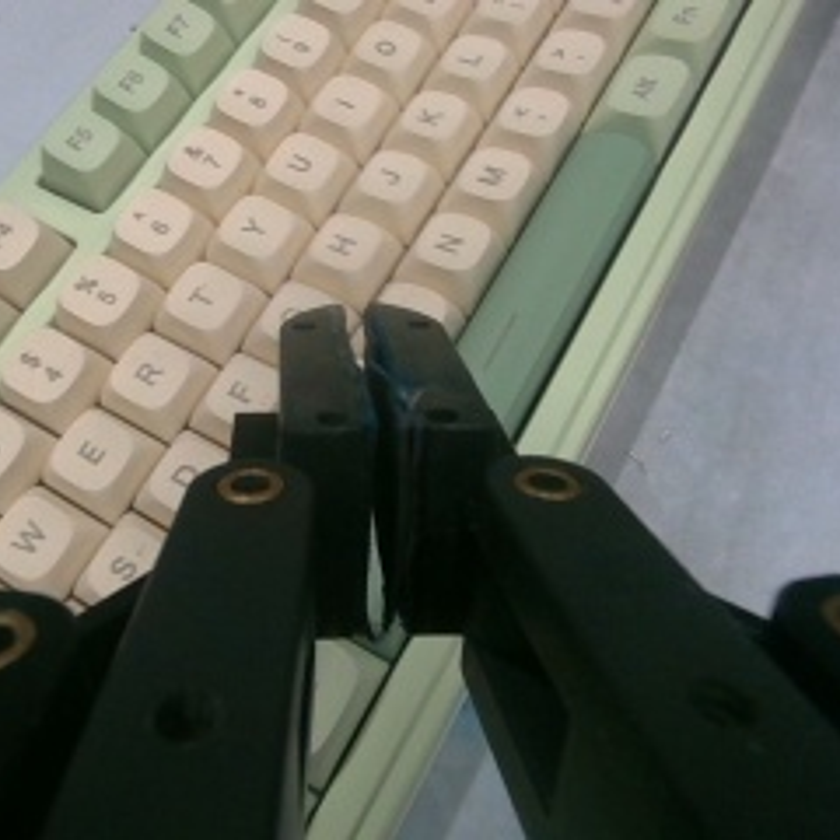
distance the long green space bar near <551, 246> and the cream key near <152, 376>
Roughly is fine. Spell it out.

eight centimetres

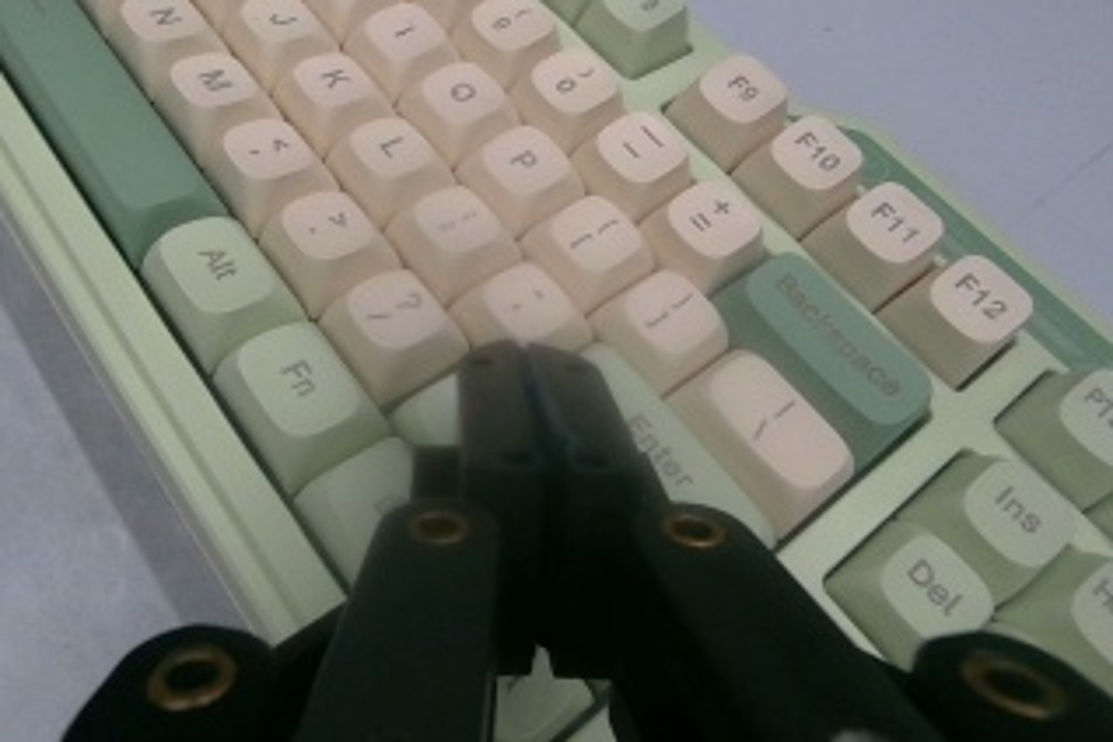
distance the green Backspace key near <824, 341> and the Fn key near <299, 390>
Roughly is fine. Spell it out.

eight centimetres

